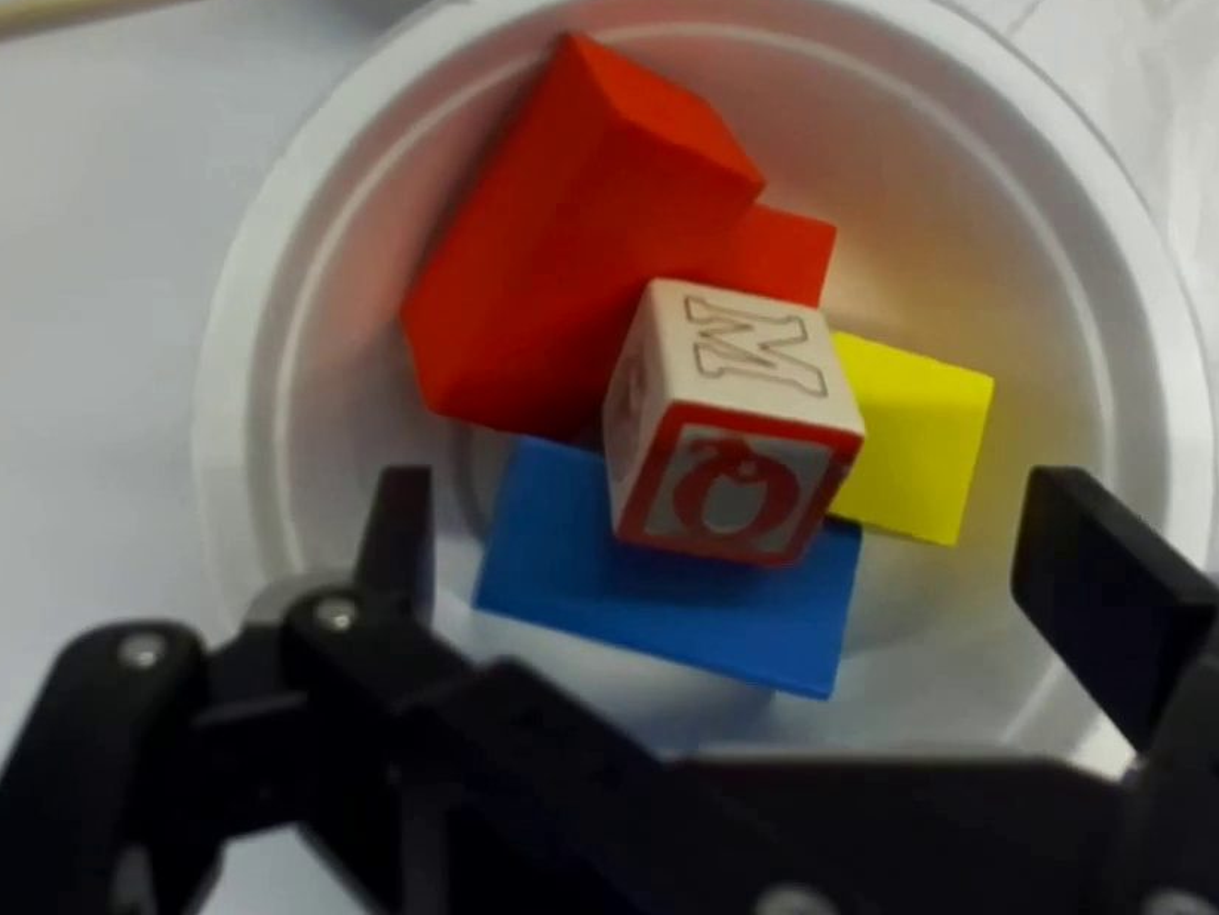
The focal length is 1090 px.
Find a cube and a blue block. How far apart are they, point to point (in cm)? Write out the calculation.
Cube: at (731, 427), depth ≈ 15.5 cm
Blue block: at (666, 604), depth ≈ 18.2 cm
Gap across the image ≈ 3.1 cm
Depth gap = 18.2 - 15.5 = 2.7 cm
Straight-line distance = √(gap across the image² + depth gap²) = √(3.1² + 2.7²) = 4.1 cm
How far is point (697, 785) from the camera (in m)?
0.082
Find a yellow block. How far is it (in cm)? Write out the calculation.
Pixel: (915, 439)
Edge pixels: (872, 528), (917, 354)
Size in pixels = √((917 - 872)² + (528 - 354)²) = 180 px
True size ≈ 3.2 cm
Depth = focal length · true size / size in pixels = 1090 · 3.2 / 180 = 19.4 cm
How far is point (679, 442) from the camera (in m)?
0.156
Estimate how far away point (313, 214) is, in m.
0.158
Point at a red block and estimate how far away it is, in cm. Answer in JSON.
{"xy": [576, 263], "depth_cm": 17.1}
